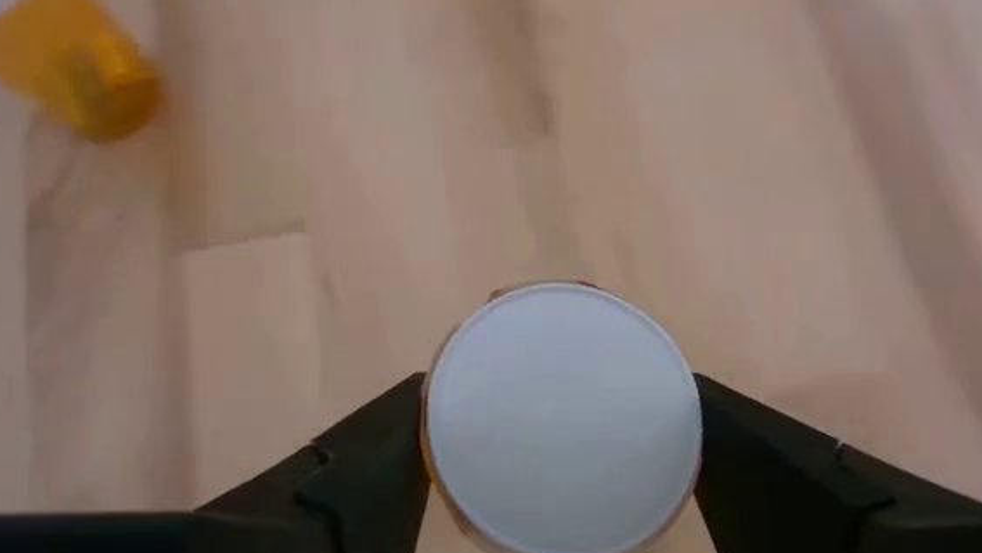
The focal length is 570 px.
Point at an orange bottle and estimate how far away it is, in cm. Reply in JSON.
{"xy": [42, 37], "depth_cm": 16.5}
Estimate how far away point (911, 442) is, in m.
0.180
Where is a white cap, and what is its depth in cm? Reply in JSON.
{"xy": [567, 416], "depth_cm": 9.2}
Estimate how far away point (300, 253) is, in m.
0.187
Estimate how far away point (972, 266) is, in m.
0.195
